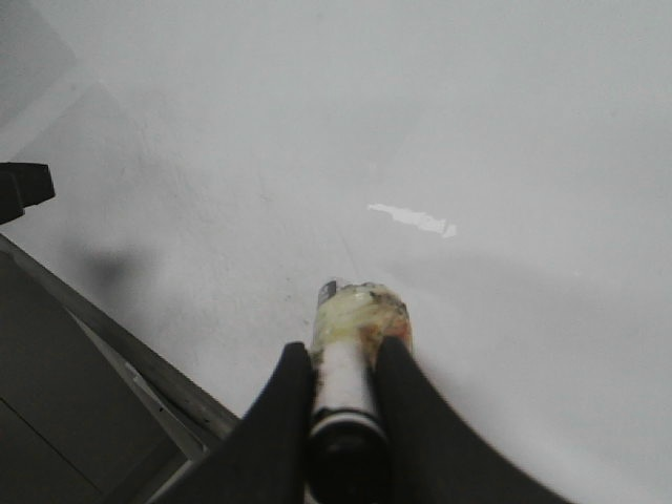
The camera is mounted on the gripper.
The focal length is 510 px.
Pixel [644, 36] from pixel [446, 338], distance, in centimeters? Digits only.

13.9

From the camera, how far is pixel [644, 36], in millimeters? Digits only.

182

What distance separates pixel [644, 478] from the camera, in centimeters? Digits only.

17.7

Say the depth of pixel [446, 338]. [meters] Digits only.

0.231

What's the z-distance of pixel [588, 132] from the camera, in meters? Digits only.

0.193

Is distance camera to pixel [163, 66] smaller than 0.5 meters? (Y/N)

Y.

